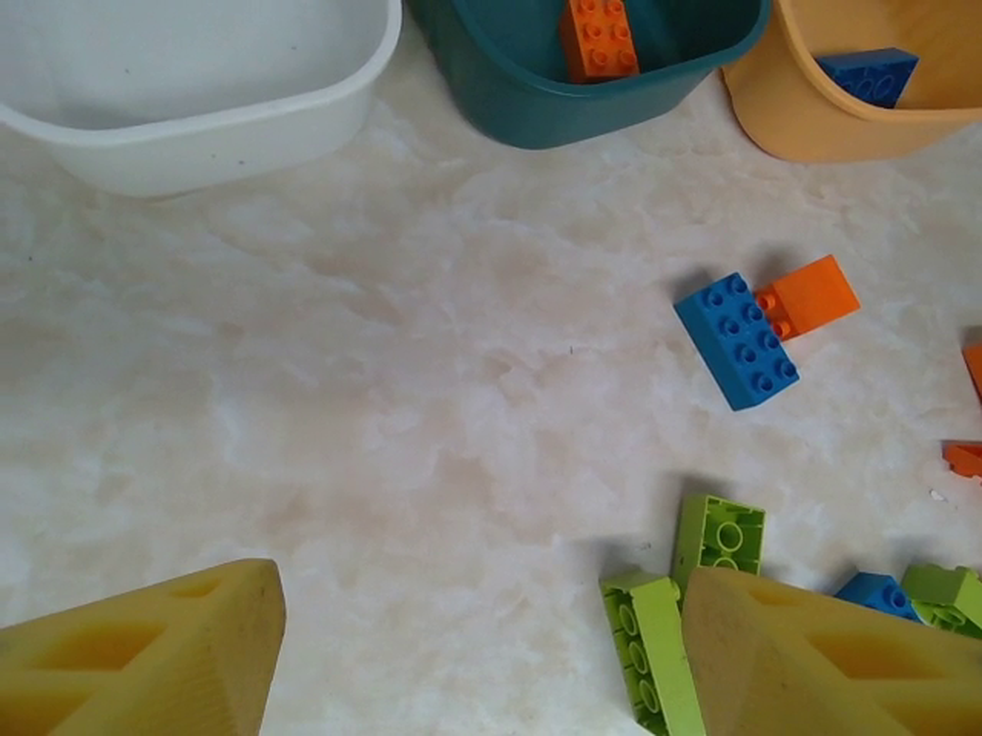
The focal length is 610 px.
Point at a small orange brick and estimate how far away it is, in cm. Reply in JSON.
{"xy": [594, 31], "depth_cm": 31.7}
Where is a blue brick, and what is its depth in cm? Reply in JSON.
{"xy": [744, 356], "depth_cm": 29.7}
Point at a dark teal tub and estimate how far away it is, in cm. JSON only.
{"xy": [523, 85], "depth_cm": 25.1}
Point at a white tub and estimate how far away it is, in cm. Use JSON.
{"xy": [155, 98], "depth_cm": 27.8}
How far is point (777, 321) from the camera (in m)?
0.32
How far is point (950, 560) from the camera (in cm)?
32.2
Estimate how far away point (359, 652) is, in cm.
24.8
